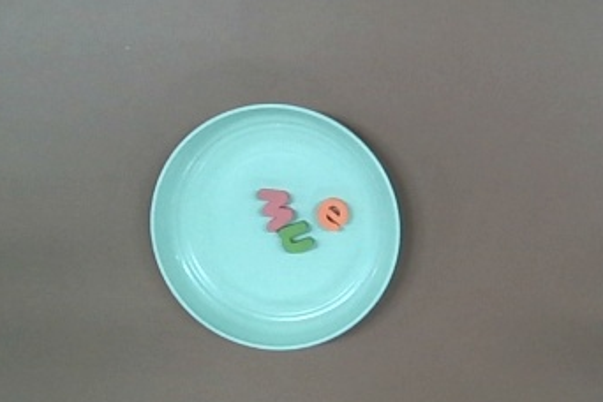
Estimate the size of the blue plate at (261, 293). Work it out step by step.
True size: about 19.8 cm
Opposite edges: (152, 227), (399, 227)
Apparent size = 399 - 152 = 247 px
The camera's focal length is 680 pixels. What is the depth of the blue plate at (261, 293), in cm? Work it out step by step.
Distance = focal length * true size / apparent size = 680 * 19.8 / 247 = 54.5 cm
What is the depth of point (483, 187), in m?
0.549
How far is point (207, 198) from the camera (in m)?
0.554
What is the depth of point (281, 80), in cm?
54.4
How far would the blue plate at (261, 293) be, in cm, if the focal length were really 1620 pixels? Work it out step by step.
Distance = focal length * true size / apparent size = 1620 * 19.8 / 247 = 129.9 cm
